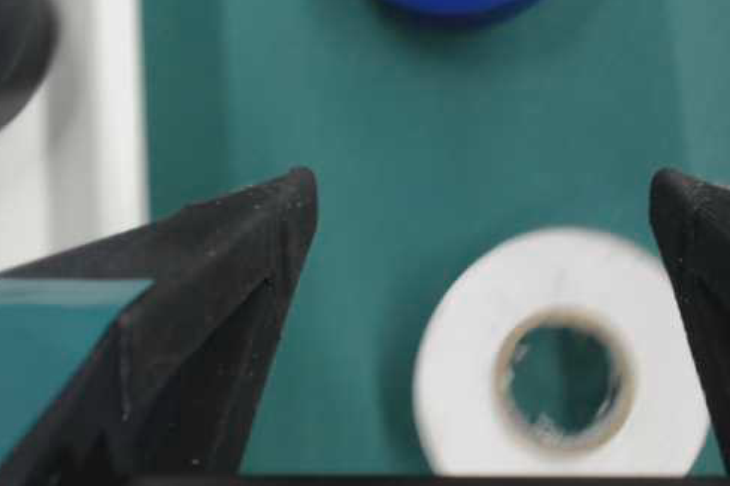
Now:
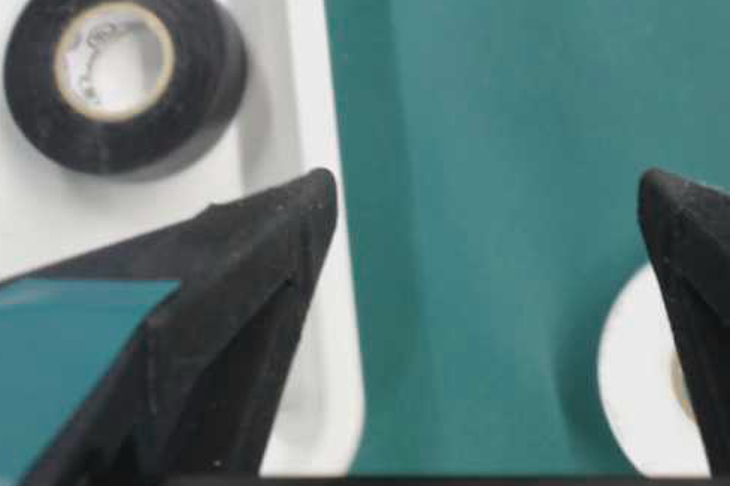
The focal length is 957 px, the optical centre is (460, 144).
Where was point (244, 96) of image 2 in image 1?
[50, 63]
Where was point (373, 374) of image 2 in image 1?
hidden
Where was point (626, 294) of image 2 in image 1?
[450, 293]
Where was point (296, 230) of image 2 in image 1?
on the gripper
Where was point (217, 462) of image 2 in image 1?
on the gripper
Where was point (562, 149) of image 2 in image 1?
[396, 136]
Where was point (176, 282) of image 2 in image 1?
on the gripper
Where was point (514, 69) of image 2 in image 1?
[350, 47]
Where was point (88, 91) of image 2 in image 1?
out of view
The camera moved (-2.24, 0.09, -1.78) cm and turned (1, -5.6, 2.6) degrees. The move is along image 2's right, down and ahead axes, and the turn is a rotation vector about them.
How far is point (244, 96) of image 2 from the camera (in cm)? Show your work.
In image 1: (50, 63)
Lens distortion: small
Corrected for the turn = (50, 63) rotated by (-1, 5.6, -2.6) degrees = (154, 98)
Disparity in x = 154 - 244 = -90 px
Pixels from centre = 154 - 460 = -306 px
Depth = (focal length * move right - pixels from centre * move ahead) / disparity = (957 * (-2.24) - (-306) * (-1.78)) / (-90) = (-2143.68 - 544.68) / (-90) = -2688.36 / (-90) = 29.9 cm
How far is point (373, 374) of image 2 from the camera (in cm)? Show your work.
In image 1: hidden, so can't triangulate
Depth by eye: about 28.9 cm
